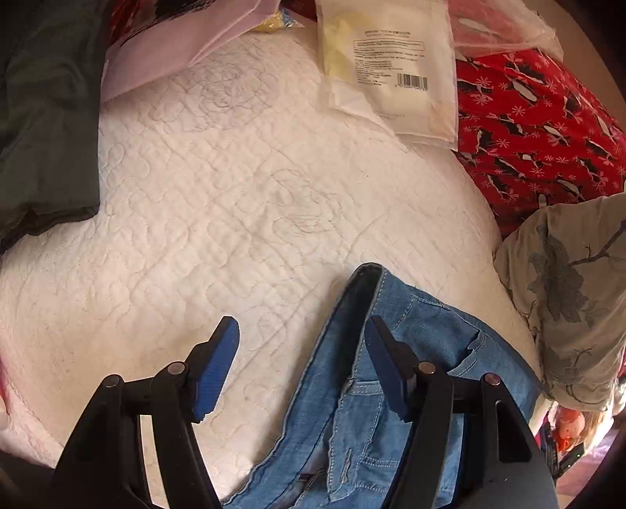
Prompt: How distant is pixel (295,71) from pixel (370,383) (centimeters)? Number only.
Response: 28.6

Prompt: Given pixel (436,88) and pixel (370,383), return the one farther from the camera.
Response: pixel (436,88)

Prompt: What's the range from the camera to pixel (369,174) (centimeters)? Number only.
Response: 19.4

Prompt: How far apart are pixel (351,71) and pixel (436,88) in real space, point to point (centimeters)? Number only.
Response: 9.2

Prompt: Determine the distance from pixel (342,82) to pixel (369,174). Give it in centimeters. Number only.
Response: 11.0

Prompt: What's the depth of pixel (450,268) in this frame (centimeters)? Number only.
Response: 20.8

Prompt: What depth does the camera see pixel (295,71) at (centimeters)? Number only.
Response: 19.0

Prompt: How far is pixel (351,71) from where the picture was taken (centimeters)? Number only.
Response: 19.3

